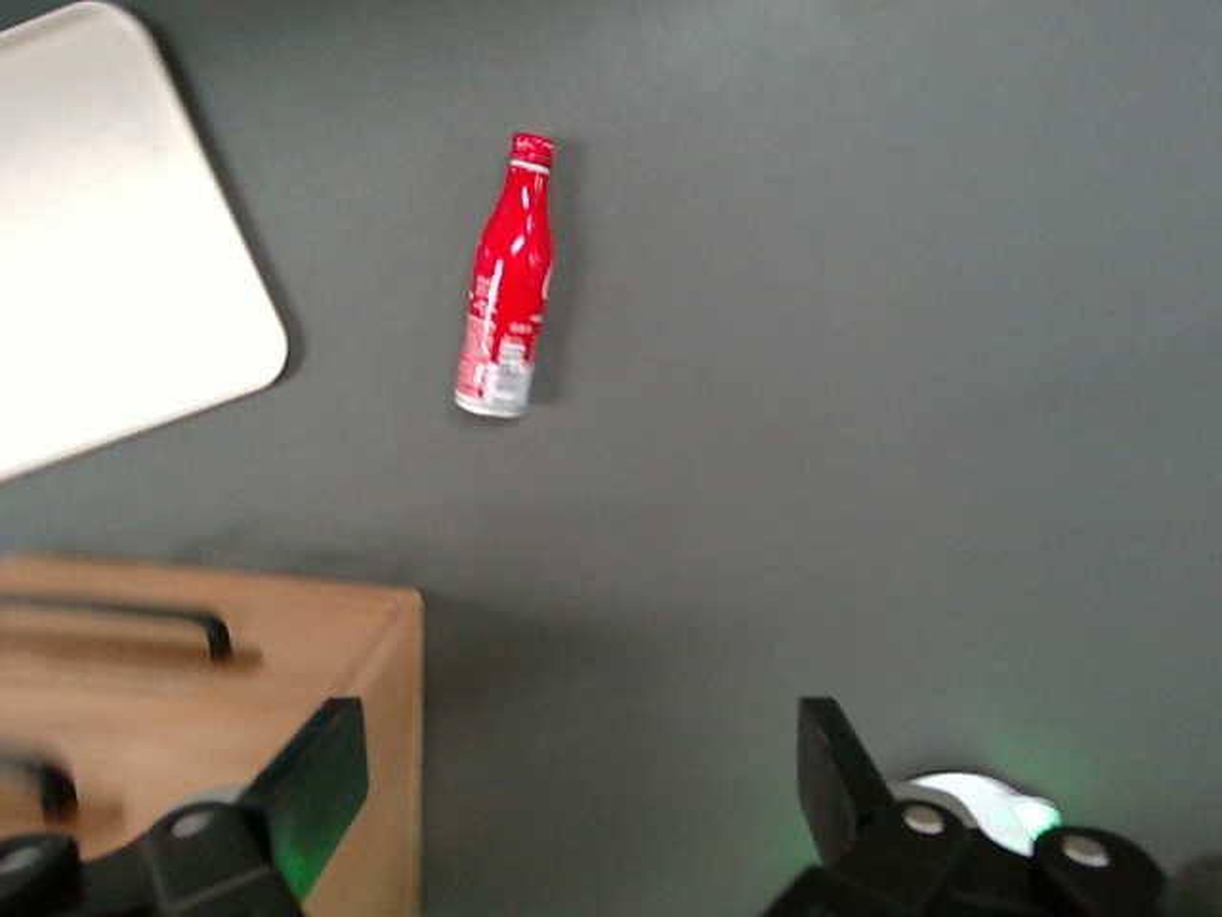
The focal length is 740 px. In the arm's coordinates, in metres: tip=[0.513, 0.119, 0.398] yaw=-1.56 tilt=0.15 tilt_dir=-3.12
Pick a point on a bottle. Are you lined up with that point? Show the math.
Bottle: pixel (508, 277)
Where the gripper would land: (606, 380)
Offset right in the picture ≈ -0.062 m
Offset up in the picture ≈ 0.077 m
Picture right, in the arm's axes = (cos(yaw), sin(yaw)) = (cos(-1.56), sin(-1.56)) = (0.011, -1.000)
Picture up, in the arm's axes = (-sin(yaw), cos(yaw)) = (1.000, 0.011)
Move = offset right * picture right + offset up * picture up = -0.062 * (0.011, -1.000) + 0.077 * (1.000, 0.011) = (0.076, 0.063) m
New position = tip + move = (0.513, 0.119) + (0.076, 0.063) = (0.589, 0.182) m
Distance to move = sqrt(0.076^2 + 0.063^2) = 0.099 m
Lined up (within 0.02 m)? 0.099 >= 0.02, so no
